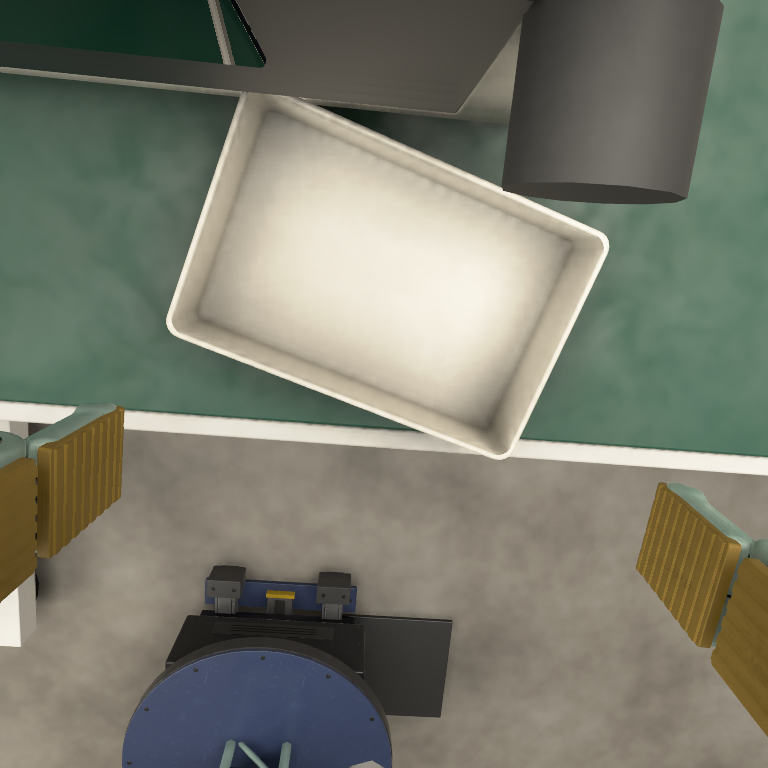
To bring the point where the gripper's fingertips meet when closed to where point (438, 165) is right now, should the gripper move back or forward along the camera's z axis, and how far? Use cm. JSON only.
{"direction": "forward", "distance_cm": 6.8}

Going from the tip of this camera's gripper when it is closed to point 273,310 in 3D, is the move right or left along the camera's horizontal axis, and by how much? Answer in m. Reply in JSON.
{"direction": "left", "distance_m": 0.061}

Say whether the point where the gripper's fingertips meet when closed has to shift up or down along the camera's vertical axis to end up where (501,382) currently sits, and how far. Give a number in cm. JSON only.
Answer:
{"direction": "up", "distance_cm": 3.6}

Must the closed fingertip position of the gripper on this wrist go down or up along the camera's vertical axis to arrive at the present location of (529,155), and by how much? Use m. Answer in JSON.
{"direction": "up", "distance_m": 0.086}

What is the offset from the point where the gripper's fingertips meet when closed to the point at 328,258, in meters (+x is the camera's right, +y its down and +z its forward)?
(-0.031, -0.102, 0.121)

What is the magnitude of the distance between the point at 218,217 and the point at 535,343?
17.4 cm

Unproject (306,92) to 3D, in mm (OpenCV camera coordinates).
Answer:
(-30, -112, 232)

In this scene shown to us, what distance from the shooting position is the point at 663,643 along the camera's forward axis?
1.38 metres

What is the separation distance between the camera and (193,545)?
128.0 centimetres

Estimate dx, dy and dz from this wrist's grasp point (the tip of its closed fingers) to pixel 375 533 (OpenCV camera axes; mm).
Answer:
(-19, 285, 1087)

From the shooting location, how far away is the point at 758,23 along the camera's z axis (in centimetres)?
30.7

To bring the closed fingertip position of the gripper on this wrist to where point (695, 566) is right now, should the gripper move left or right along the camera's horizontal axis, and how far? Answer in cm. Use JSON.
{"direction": "right", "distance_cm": 8.8}

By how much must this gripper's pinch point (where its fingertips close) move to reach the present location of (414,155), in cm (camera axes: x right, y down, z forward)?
(1.3, -13.7, 6.7)

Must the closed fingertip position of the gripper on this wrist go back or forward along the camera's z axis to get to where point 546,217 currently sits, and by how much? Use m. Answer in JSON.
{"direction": "forward", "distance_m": 0.081}

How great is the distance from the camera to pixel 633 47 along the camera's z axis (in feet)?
0.40

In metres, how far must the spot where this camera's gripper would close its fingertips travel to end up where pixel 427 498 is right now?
1.10

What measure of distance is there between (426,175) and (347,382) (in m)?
0.11

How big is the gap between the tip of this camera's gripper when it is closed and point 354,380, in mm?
137

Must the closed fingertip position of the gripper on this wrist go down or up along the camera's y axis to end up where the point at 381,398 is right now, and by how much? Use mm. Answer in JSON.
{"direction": "up", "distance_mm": 27}

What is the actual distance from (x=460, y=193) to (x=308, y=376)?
0.12 meters
